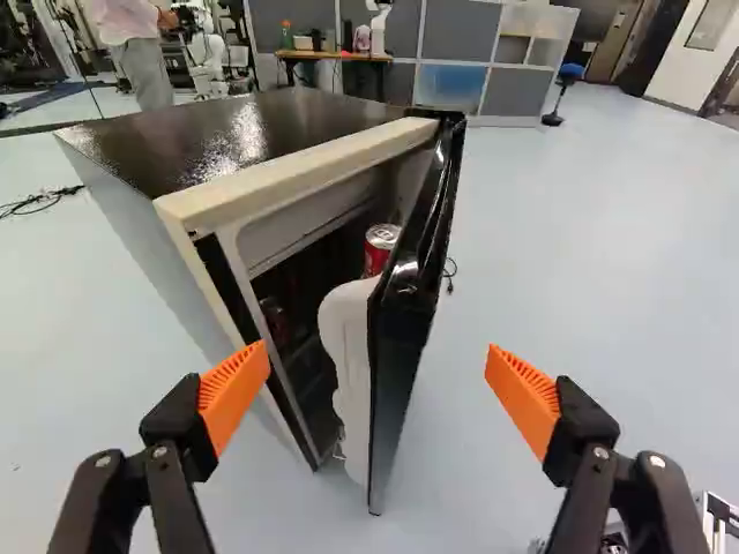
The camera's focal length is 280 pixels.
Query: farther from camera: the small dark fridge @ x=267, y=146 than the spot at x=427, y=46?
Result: No.
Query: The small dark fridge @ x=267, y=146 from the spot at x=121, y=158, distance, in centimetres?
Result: 15.5 centimetres
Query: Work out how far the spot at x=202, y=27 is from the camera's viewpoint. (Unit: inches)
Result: Depth: 74.9 inches.
